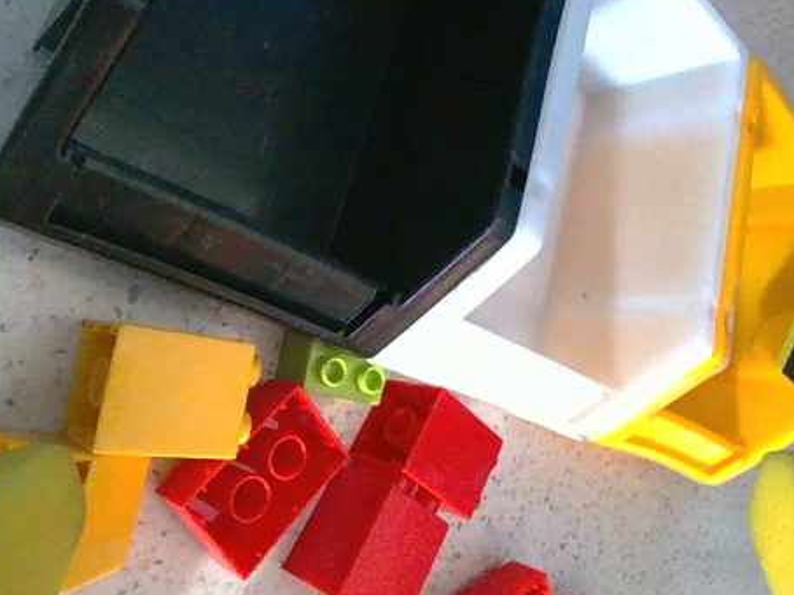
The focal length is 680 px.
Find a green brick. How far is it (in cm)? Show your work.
Location: (324, 370)
Edge pixels: (281, 353), (382, 393)
Size in pixels = √((382 - 281)² + (393 - 353)²) = 109 px
Actual size ≈ 3.6 cm
Depth = focal length × actual size / size in pixels = 680 × 3.6 / 109 = 22.5 cm
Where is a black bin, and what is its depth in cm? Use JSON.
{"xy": [282, 116], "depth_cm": 23.3}
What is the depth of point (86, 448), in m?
0.165
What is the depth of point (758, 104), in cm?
30.2
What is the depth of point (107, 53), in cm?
13.2
